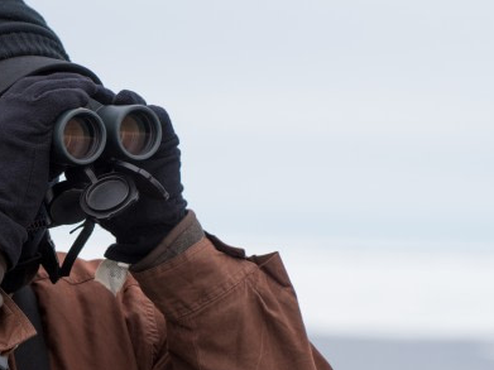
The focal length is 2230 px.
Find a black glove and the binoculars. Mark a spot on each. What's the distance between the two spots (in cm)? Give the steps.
Black glove: at (18, 157), depth ≈ 199.8 cm
Binoculars: at (105, 134), depth ≈ 203.7 cm
Gap across the image ≈ 8.0 cm
Depth gap = 203.7 − 199.8 = 3.9 cm
Straight-line distance = √(gap across the image² + depth gap²) = √(8.0² + 3.9²) = 8.9 cm
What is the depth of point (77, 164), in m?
2.021
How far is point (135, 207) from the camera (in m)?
2.107
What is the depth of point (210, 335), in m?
2.126
